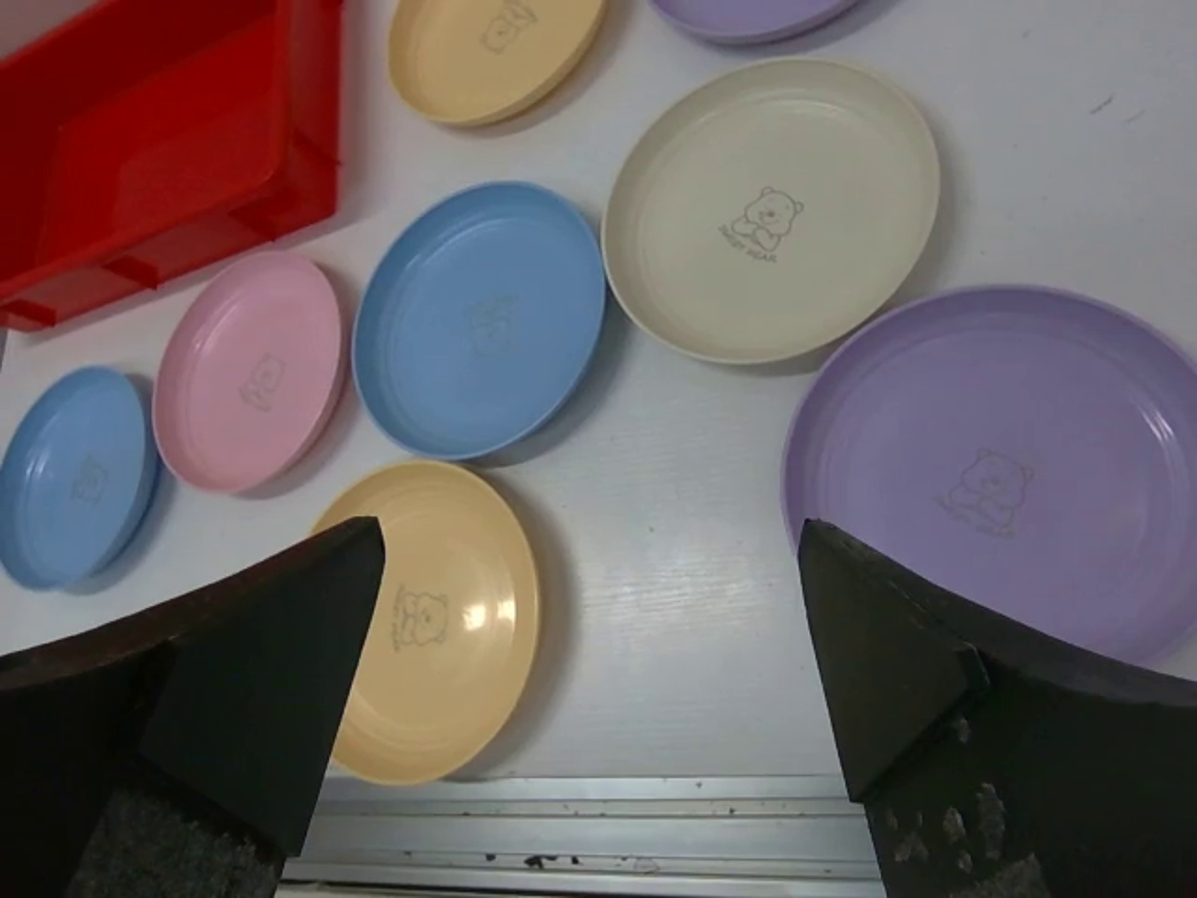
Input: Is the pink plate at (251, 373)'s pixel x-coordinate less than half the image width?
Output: yes
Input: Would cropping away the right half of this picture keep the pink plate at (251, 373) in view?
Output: yes
